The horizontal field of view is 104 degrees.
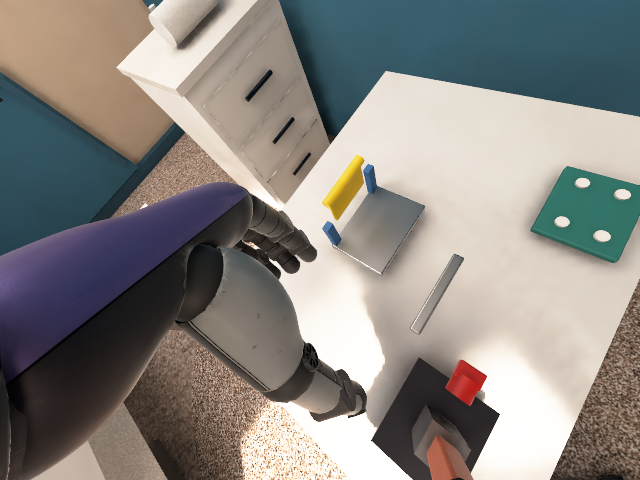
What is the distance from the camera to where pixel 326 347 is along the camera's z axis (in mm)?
401

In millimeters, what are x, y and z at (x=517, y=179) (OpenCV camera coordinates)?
(323, -99, 413)

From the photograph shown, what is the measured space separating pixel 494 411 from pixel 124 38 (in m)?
2.629

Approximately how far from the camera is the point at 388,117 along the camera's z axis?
53.9 cm

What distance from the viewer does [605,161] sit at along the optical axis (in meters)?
0.385

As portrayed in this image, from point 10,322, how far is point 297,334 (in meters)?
0.114

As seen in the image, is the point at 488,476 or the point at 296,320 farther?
the point at 488,476

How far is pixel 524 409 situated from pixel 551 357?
0.240ft

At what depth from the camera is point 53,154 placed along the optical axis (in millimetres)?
1661

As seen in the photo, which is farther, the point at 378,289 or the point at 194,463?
the point at 194,463

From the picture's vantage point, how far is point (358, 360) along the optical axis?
0.381 m

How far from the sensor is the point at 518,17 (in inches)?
26.70

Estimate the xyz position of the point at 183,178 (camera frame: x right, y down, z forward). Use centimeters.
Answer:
(-108.8, -49.0, 201.3)

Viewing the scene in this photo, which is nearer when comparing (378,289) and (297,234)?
(297,234)

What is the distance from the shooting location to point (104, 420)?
8.3cm

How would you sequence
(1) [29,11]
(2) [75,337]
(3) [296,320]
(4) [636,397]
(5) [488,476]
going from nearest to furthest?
1. (2) [75,337]
2. (3) [296,320]
3. (5) [488,476]
4. (4) [636,397]
5. (1) [29,11]

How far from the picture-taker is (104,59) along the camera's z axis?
5.572ft

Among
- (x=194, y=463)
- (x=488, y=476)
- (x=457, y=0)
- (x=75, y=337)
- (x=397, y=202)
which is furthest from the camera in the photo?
(x=194, y=463)

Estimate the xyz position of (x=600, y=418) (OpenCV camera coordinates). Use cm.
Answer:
(97.1, 61.8, 87.4)

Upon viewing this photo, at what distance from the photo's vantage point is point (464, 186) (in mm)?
434

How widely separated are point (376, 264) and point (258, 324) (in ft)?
0.996

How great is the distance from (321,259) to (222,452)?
4.207 ft

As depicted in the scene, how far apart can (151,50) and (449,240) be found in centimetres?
126.4
